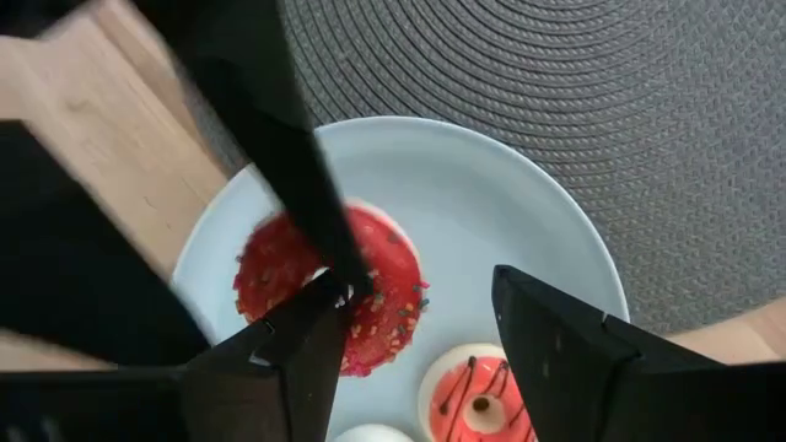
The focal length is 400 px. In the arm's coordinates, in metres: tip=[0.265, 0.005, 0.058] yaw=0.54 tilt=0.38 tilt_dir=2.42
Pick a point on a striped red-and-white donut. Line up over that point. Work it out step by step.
Striped red-and-white donut: pixel (478, 393)
Where the gripper would land: (428, 289)
Offset right in the picture ≈ 0.019 m
Offset up in the picture ≈ -0.048 m
Picture right, in the arm's axes = (cos(yaw), sin(yaw)) = (cos(0.54), sin(0.54)) = (0.858, 0.514)
Picture up, in the arm's axes = (-sin(yaw), cos(yaw)) = (-0.514, 0.858)
Move = offset right * picture right + offset up * picture up = 0.019 * (0.858, 0.514) + (-0.048) * (-0.514, 0.858) = (0.041, -0.031) m
Goal = tip + move = (0.265, 0.005) + (0.041, -0.031) = (0.306, -0.026) m
Length of the move = sqrt(0.041^2 + (-0.031)^2) = 0.051 m
Lined up before the move (within 0.02 m)? 0.051 >= 0.02, so no
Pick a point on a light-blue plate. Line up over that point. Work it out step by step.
Light-blue plate: pixel (493, 195)
Where the gripper would land: (428, 289)
Offset right in the picture ≈ 0.026 m
Offset up in the picture ≈ 0.030 m
Picture right, in the arm's axes = (cos(yaw), sin(yaw)) = (cos(0.54), sin(0.54)) = (0.858, 0.514)
Picture up, in the arm's axes = (-sin(yaw), cos(yaw)) = (-0.514, 0.858)
Move = offset right * picture right + offset up * picture up = 0.026 * (0.858, 0.514) + 0.030 * (-0.514, 0.858) = (0.007, 0.039) m
Goal = tip + move = (0.265, 0.005) + (0.007, 0.039) = (0.272, 0.044) m
Length of the move = sqrt(0.007^2 + 0.039^2) = 0.040 m
Lined up before the move (within 0.02 m)? 0.040 >= 0.02, so no
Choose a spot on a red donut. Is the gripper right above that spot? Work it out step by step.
Red donut: pixel (392, 276)
Where the gripper would land: (428, 289)
Offset right in the picture ≈ -0.008 m
Offset up in the picture ≈ 0.004 m
Picture right, in the arm's axes = (cos(yaw), sin(yaw)) = (cos(0.54), sin(0.54)) = (0.858, 0.514)
Picture up, in the arm's axes = (-sin(yaw), cos(yaw)) = (-0.514, 0.858)
Move = offset right * picture right + offset up * picture up = -0.008 * (0.858, 0.514) + 0.004 * (-0.514, 0.858) = (-0.009, -0.001) m
Goal = tip + move = (0.265, 0.005) + (-0.009, -0.001) = (0.256, 0.004) m
Length of the move = sqrt((-0.009)^2 + (-0.001)^2) = 0.009 m
Lined up (within 0.02 m)? 0.009 < 0.02, so yes
